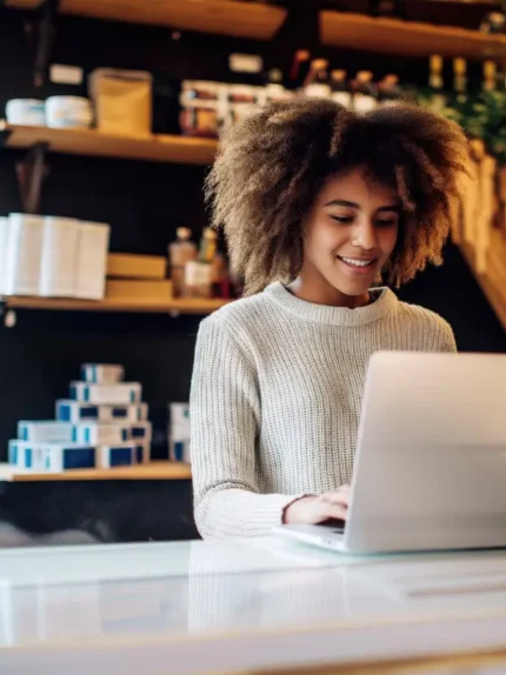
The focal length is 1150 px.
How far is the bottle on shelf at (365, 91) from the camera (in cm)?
393.9
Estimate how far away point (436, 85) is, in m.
4.203
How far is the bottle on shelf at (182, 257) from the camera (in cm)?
371.9
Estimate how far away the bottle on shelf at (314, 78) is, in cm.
392.0
